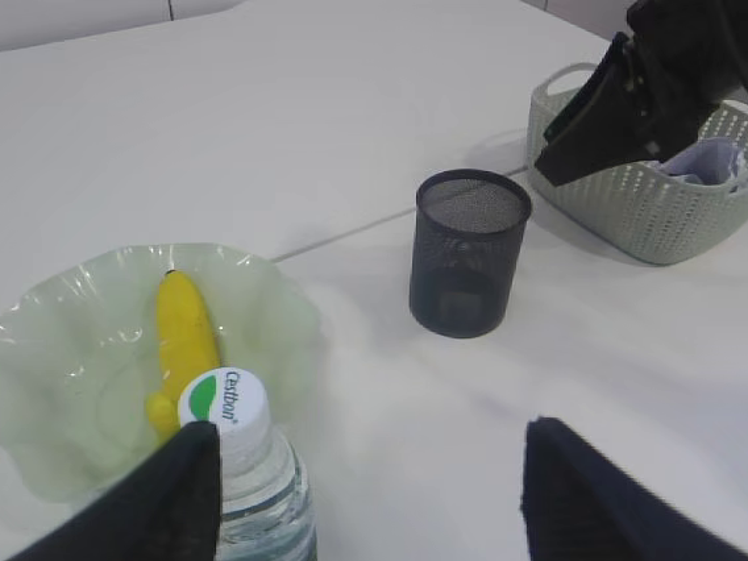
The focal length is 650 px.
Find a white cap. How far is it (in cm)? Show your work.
Pixel: (225, 398)
Edge pixels: (196, 379), (261, 442)
Size in pixels = sqrt((261 - 196)**2 + (442 - 379)**2) = 91 px
Actual size ~ 3.4 cm
Distance from the camera = focal length * actual size / size in pixels = 650 * 3.4 / 91 = 24.3 cm
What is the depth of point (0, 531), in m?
0.384
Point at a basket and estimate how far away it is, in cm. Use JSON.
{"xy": [663, 220], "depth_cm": 53.4}
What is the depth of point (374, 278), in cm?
55.5
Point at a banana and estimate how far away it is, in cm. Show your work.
Pixel: (185, 332)
Edge pixels: (160, 355), (219, 361)
Size in pixels = sqrt((219 - 160)**2 + (361 - 355)**2) = 59 px
Actual size ~ 3.9 cm
Distance from the camera = focal length * actual size / size in pixels = 650 * 3.9 / 59 = 43.0 cm
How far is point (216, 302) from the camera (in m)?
0.490
